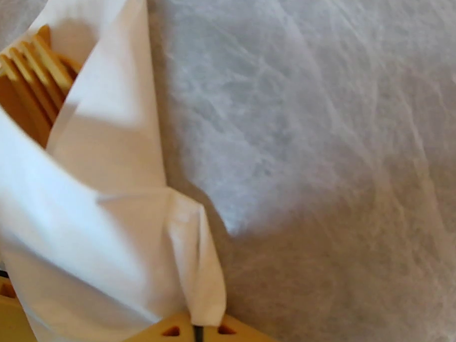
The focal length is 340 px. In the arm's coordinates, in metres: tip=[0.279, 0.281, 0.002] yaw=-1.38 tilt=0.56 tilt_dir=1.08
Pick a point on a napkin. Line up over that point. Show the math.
Napkin: pixel (106, 251)
Where the gripper would land: (202, 312)
Gap right in the picture ~ -0.021 m
Gap up in the picture ~ 0.022 m
Picture right, in the arm's axes = (cos(yaw), sin(yaw)) = (cos(-1.38), sin(-1.38)) = (0.190, -0.982)
Picture up, in the arm's axes = (-sin(yaw), cos(yaw)) = (0.982, 0.190)
Move = gap right * picture right + gap up * picture up = -0.021 * (0.190, -0.982) + 0.022 * (0.982, 0.190) = (0.018, 0.025) m
New position = tip + move = (0.279, 0.281) + (0.018, 0.025) = (0.297, 0.306) m
Distance to move = sqrt(0.018**2 + 0.025**2) = 0.031 m
Already lined up (within 0.02 m)? 0.031 >= 0.02, so no
